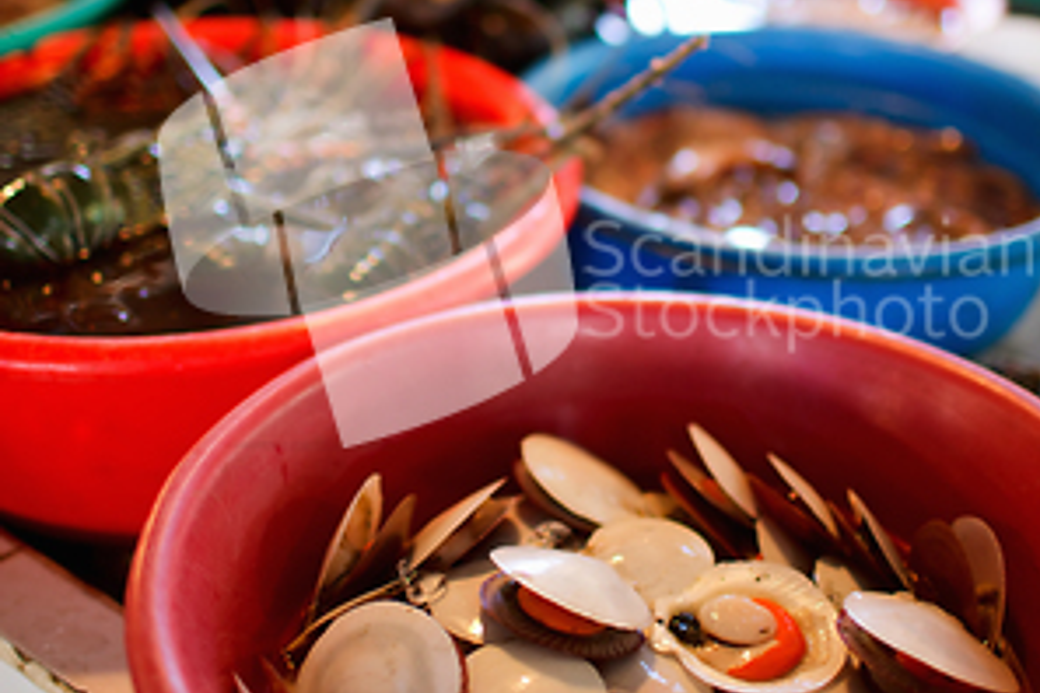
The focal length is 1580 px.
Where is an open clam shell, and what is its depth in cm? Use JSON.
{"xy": [782, 596], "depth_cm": 64.1}
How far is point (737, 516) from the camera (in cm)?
68.6
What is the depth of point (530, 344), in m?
0.70
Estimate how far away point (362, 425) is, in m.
0.66
